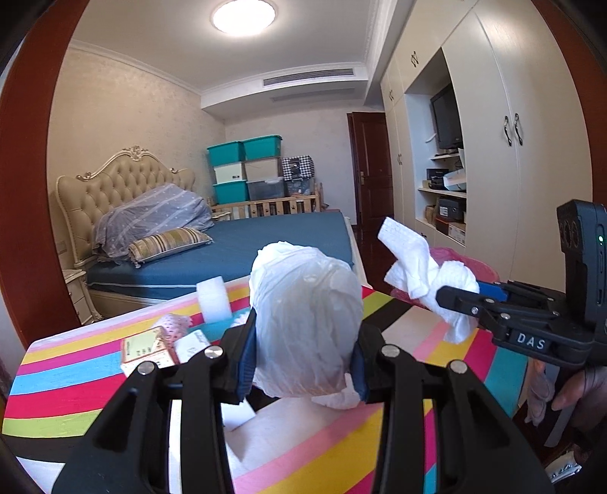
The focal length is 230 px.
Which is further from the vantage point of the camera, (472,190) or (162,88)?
(162,88)

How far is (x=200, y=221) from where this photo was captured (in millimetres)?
2149

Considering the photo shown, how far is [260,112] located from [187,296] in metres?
4.386

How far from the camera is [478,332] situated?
10.54 inches

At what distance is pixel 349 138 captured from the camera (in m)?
3.810

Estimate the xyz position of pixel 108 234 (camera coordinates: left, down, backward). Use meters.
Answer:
(1.398, -0.111, -1.249)

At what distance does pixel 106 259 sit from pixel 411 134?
282.7cm

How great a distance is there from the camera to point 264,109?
3813mm

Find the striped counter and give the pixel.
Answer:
[68,372]

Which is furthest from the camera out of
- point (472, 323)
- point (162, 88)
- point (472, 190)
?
point (162, 88)

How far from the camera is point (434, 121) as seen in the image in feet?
5.538

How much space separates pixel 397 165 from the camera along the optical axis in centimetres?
250.8

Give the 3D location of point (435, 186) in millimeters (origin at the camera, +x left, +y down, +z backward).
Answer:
(-1091, -522, -1649)

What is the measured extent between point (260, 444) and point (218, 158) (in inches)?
151.24

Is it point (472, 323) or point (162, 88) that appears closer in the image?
point (472, 323)

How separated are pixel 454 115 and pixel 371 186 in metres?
2.468

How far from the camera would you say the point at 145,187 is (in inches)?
79.30

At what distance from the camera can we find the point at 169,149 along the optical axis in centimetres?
250.5

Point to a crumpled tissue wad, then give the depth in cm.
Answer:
[427, 279], 17.4 cm
